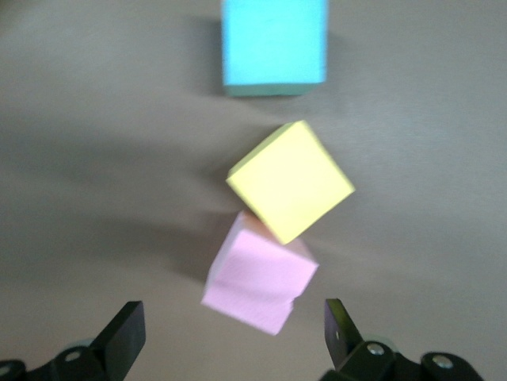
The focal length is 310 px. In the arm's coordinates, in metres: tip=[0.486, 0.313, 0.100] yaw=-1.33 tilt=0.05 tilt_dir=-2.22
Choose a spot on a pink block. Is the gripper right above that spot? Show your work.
Pink block: pixel (257, 275)
Where the gripper would land: (236, 268)
Offset right in the image ~ 0.015 m
Offset up in the image ~ -0.006 m
Image right, in the arm's axes = (cos(yaw), sin(yaw)) = (cos(-1.33), sin(-1.33)) = (0.238, -0.971)
Image up, in the arm's axes = (-sin(yaw), cos(yaw)) = (0.971, 0.238)
Move = offset right * image right + offset up * image up = 0.015 * (0.238, -0.971) + (-0.006) * (0.971, 0.238) = (-0.002, -0.016) m
New position = tip + move = (0.486, 0.313) + (-0.002, -0.016) = (0.484, 0.297) m
Distance to move = sqrt((-0.002)**2 + (-0.016)**2) = 0.016 m
Lined up (within 0.02 m)? 0.016 < 0.02, so yes
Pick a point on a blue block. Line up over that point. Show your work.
Blue block: pixel (273, 39)
Where the gripper would land: (236, 268)
Offset right in the image ~ 0.025 m
Offset up in the image ~ 0.147 m
Image right, in the arm's axes = (cos(yaw), sin(yaw)) = (cos(-1.33), sin(-1.33)) = (0.238, -0.971)
Image up, in the arm's axes = (-sin(yaw), cos(yaw)) = (0.971, 0.238)
Move = offset right * image right + offset up * image up = 0.025 * (0.238, -0.971) + 0.147 * (0.971, 0.238) = (0.149, 0.011) m
New position = tip + move = (0.486, 0.313) + (0.149, 0.011) = (0.635, 0.324) m
Distance to move = sqrt(0.149**2 + 0.011**2) = 0.149 m
Lined up to begin with (within 0.02 m)? 0.149 >= 0.02, so no
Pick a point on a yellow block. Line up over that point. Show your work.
Yellow block: pixel (289, 180)
Where the gripper would land: (236, 268)
Offset right in the image ~ 0.035 m
Offset up in the image ~ 0.060 m
Image right, in the arm's axes = (cos(yaw), sin(yaw)) = (cos(-1.33), sin(-1.33)) = (0.238, -0.971)
Image up, in the arm's axes = (-sin(yaw), cos(yaw)) = (0.971, 0.238)
Move = offset right * image right + offset up * image up = 0.035 * (0.238, -0.971) + 0.060 * (0.971, 0.238) = (0.067, -0.020) m
New position = tip + move = (0.486, 0.313) + (0.067, -0.020) = (0.553, 0.293) m
Distance to move = sqrt(0.067**2 + (-0.020)**2) = 0.070 m
Lined up to begin with (within 0.02 m)? 0.070 >= 0.02, so no
